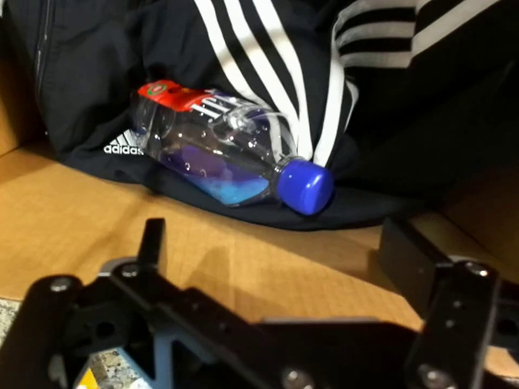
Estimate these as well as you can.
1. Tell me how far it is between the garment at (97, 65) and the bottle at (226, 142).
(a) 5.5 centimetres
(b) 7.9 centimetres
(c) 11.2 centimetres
(c) 11.2 centimetres
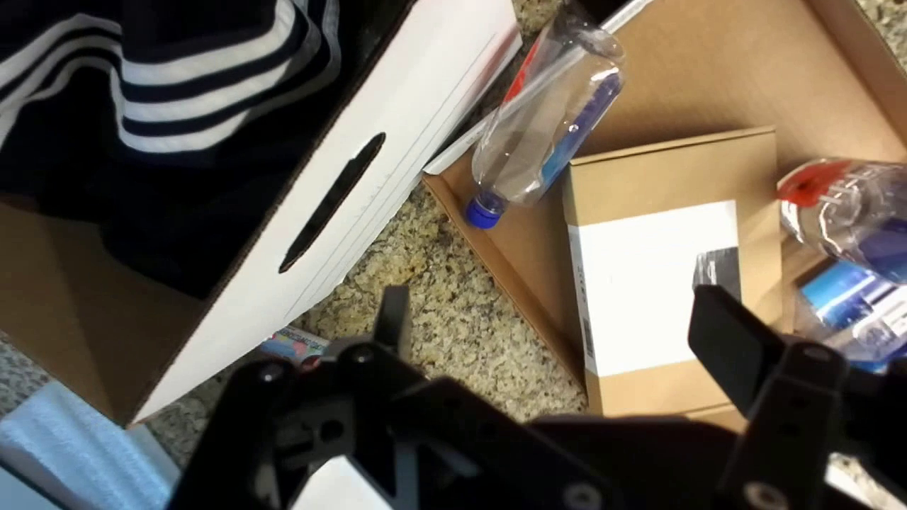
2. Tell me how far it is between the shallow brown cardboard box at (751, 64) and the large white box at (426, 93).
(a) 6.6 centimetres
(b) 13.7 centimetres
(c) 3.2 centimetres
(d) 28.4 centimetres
(d) 28.4 centimetres
